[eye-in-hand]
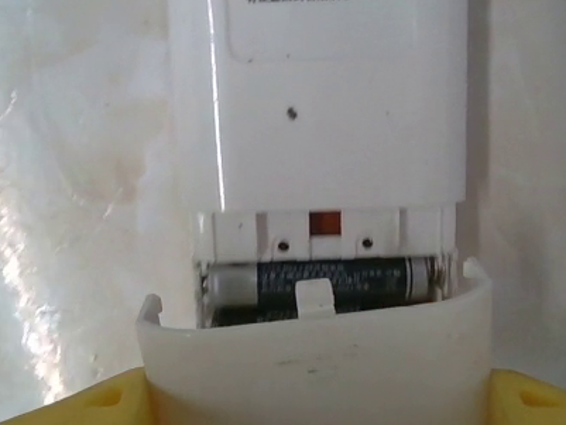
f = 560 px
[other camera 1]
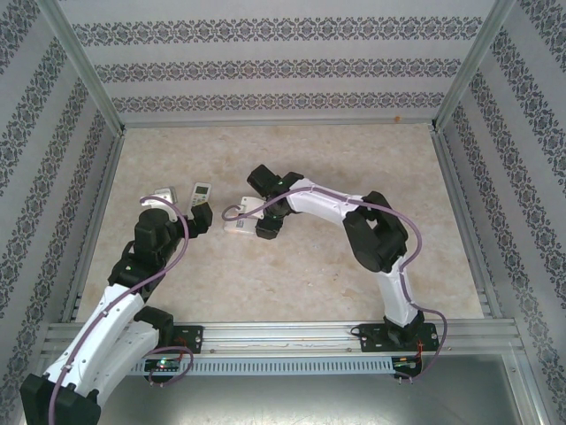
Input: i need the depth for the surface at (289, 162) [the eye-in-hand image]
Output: 3.8 inches
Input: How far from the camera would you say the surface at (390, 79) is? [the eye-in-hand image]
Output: 3.7 inches
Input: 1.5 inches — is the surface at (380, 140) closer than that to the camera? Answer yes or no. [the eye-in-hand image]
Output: no
